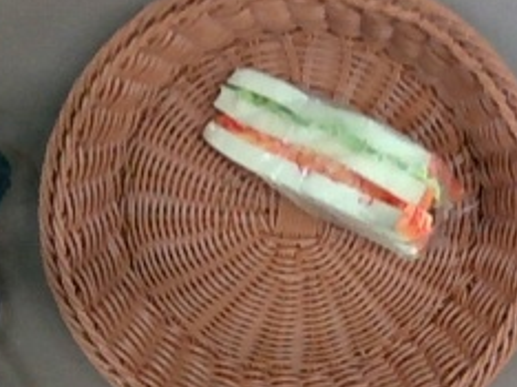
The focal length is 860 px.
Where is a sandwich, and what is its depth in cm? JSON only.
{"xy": [330, 160], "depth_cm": 43.2}
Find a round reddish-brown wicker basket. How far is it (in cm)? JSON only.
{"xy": [255, 354], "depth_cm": 55.1}
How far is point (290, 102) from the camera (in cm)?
46.0
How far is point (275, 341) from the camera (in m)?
0.547
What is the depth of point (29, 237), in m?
0.543
